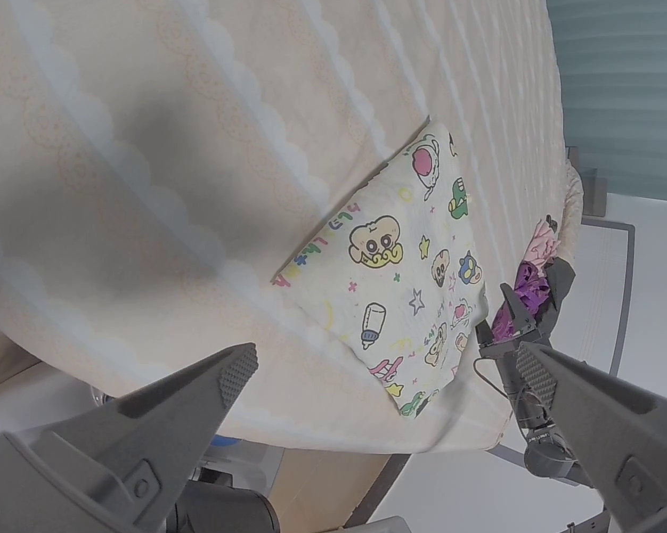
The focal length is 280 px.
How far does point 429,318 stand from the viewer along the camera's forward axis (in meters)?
0.26

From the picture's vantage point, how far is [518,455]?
0.99 metres

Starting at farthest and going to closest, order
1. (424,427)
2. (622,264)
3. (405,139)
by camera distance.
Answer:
(622,264)
(424,427)
(405,139)

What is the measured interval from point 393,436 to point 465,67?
52.5 cm

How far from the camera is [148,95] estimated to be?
0.11 meters

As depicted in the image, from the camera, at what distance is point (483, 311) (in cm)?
39.2

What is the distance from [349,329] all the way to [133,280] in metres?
0.14

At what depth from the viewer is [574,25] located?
644mm

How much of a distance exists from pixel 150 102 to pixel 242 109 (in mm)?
51

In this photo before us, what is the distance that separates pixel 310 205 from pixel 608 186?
2210 mm

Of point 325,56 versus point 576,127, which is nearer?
point 325,56

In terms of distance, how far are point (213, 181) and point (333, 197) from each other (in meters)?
0.09

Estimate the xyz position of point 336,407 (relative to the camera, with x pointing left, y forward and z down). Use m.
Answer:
(0.000, 0.264, 0.138)

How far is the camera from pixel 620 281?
101.2 centimetres

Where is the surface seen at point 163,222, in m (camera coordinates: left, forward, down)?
(0.090, 0.136, -0.020)

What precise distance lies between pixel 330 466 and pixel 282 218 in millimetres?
1228

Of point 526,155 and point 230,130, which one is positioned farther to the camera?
point 526,155

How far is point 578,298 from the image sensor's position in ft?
3.74

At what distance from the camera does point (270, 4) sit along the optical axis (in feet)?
0.41

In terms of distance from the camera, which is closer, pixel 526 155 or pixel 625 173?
pixel 526 155

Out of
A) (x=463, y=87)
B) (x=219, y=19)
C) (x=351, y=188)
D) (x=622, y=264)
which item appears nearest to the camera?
(x=219, y=19)

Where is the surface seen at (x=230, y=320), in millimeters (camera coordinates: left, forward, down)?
(65, 175, 35)

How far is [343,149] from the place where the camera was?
196mm
